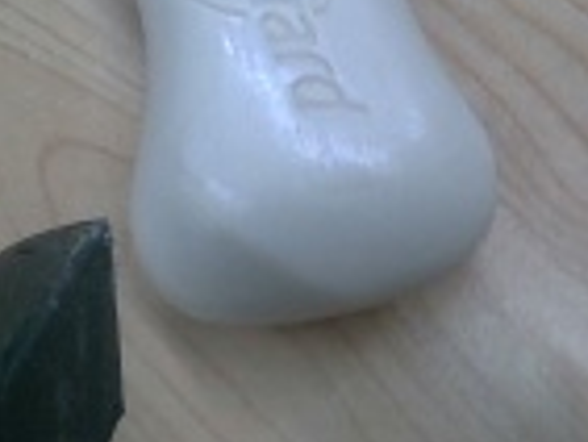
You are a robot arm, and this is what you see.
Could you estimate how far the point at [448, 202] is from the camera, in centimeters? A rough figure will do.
~12 cm

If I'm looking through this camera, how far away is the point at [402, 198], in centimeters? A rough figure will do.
~12 cm

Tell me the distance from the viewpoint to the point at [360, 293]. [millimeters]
~123 mm

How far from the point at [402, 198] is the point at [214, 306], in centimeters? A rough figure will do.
~3 cm

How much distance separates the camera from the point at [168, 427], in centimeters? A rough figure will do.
~14 cm

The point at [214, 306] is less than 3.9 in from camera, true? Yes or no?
No

